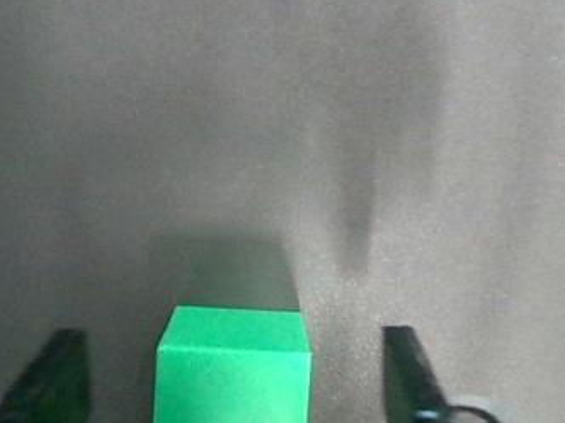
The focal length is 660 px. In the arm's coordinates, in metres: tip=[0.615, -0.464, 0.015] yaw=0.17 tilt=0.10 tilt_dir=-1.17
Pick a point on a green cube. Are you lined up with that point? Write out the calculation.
Green cube: pixel (232, 366)
Spot straight below the gripper: (236, 383)
Gap right in the image ≈ 0.001 m
Gap up in the image ≈ 0.022 m
Image right, in the arm's axes = (cos(yaw), sin(yaw)) = (cos(0.17), sin(0.17)) = (0.986, 0.169)
Image up, in the arm's axes = (-sin(yaw), cos(yaw)) = (-0.169, 0.986)
Move = gap right × image right + gap up × image up = 0.001 × (0.986, 0.169) + 0.022 × (-0.169, 0.986) = (-0.003, 0.022) m
New position = tip + move = (0.615, -0.464) + (-0.003, 0.022) = (0.612, -0.442) m
Length of the move = √((-0.003)² + 0.022²) = 0.022 m
Lined up (within 0.02 m)? 0.022 ≥ 0.02, so no
